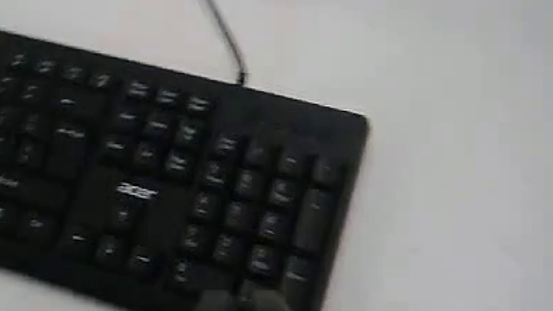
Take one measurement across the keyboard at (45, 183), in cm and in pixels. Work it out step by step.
Real size ≈ 14.3 cm
Opposite edges: (24, 273), (77, 49)
Size in the image = √((77 - 24)² + (273 - 49)²) = 230 px
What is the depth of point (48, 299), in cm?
38.8
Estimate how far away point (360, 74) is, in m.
0.42
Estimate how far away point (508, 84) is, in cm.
40.5
